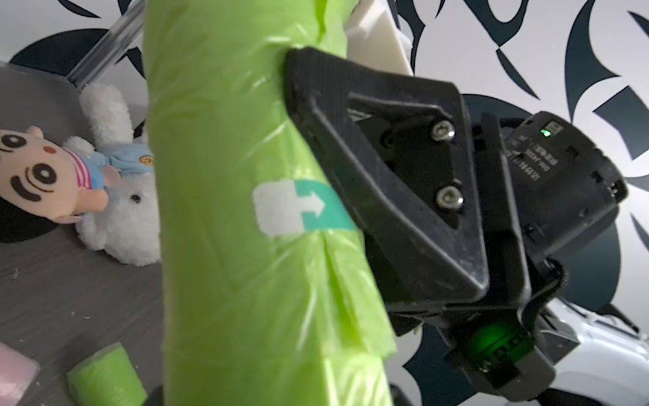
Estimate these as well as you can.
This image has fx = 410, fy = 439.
Which has the larger depth value, the point at (634,142) or the point at (304,112)? Return JSON.
Answer: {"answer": "point at (634,142)"}
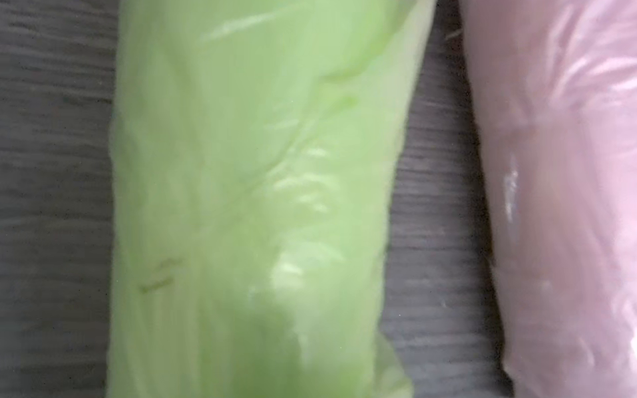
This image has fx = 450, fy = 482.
Which has the larger depth value, the point at (24,82) or the point at (529,183)? Return JSON.
Answer: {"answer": "point at (529,183)"}
